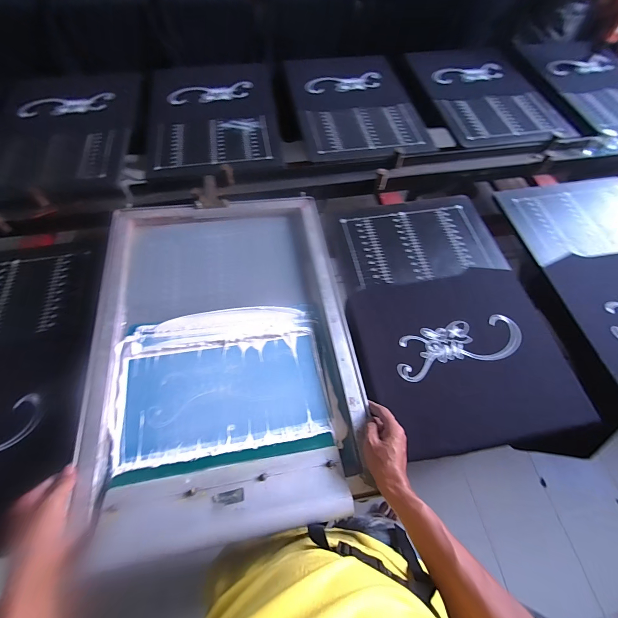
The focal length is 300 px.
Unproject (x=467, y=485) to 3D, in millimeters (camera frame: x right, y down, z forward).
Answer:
(639, 712, 1225)

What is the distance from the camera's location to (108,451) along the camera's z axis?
48.1 cm

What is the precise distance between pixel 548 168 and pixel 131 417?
1.177 meters

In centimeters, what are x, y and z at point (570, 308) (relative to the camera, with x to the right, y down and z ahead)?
(58.1, -0.2, 67.3)

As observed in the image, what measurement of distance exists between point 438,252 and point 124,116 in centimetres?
104.2

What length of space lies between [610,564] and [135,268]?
68.49 inches

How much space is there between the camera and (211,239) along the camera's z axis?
720 mm

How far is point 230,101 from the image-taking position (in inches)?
40.06

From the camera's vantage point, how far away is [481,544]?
116.4 cm

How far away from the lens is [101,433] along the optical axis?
1.565 feet

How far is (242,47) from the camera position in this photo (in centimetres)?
142.0

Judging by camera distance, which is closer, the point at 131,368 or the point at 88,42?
the point at 131,368

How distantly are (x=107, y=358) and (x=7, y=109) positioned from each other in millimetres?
1039

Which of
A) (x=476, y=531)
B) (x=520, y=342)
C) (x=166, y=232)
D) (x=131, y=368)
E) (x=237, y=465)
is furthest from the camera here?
(x=476, y=531)

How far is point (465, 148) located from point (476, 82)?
0.382 metres

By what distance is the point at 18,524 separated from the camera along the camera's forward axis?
0.389 metres

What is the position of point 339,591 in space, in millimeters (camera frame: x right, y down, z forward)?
(28, 266, 285)

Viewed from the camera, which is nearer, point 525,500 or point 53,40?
point 525,500

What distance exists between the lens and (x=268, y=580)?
31.8 centimetres

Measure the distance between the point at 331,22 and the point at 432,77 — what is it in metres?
0.752

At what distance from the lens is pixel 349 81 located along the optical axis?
3.487ft

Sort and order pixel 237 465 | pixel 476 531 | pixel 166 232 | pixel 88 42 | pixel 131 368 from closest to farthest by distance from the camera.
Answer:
1. pixel 237 465
2. pixel 131 368
3. pixel 166 232
4. pixel 476 531
5. pixel 88 42

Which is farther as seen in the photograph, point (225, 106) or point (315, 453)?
point (225, 106)
